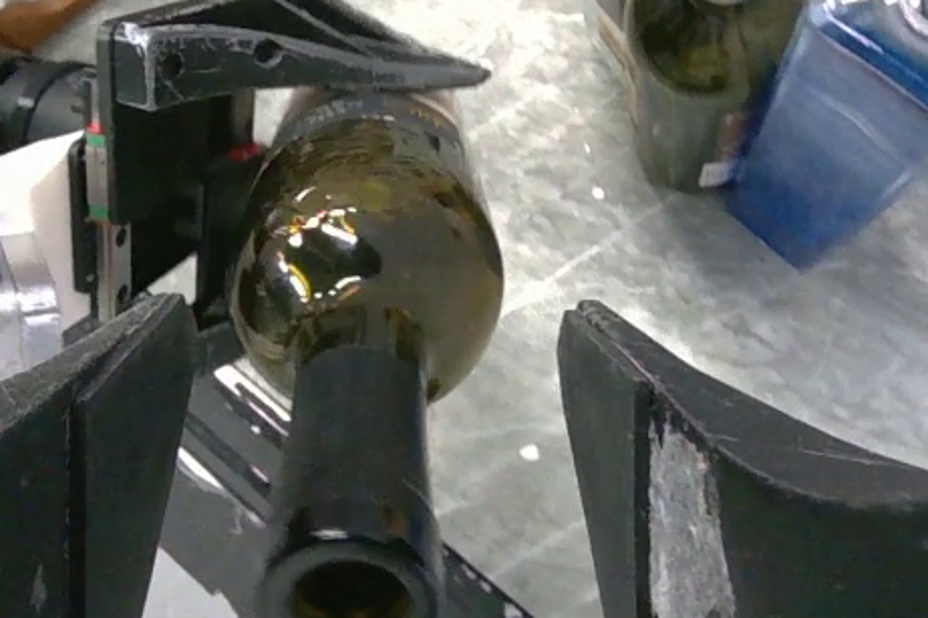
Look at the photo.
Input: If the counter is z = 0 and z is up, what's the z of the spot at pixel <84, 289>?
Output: Around 30.1 cm.
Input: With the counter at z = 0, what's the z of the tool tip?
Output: Around 38.7 cm.
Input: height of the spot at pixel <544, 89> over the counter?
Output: Around 0.0 cm.
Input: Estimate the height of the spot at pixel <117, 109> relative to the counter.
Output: Around 32.7 cm.
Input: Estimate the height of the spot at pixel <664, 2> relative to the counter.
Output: Around 19.8 cm.
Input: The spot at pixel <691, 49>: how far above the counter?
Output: Around 19.4 cm.
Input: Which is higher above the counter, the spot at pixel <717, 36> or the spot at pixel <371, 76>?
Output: The spot at pixel <371, 76>.
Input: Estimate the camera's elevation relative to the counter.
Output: Around 53.1 cm.
